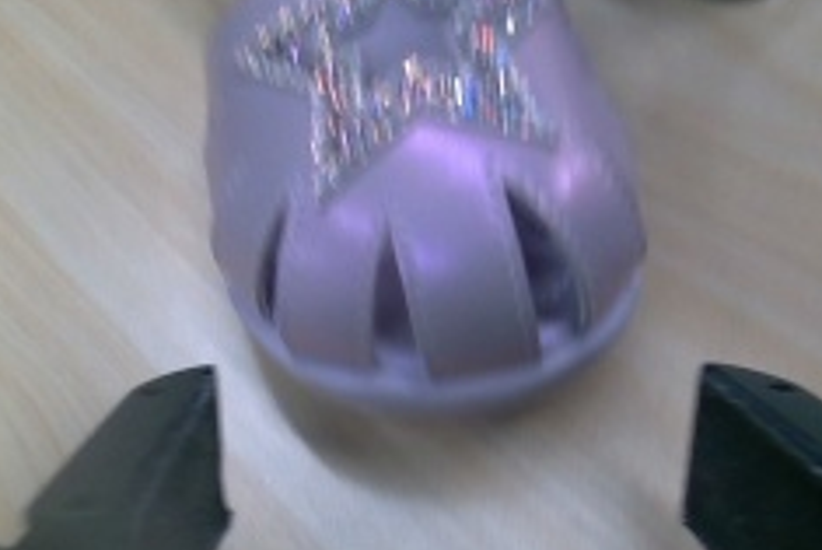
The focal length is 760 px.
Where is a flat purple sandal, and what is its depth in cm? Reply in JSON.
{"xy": [417, 176], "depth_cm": 10.3}
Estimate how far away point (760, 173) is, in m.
0.151
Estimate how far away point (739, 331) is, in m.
0.133
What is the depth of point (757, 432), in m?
0.078
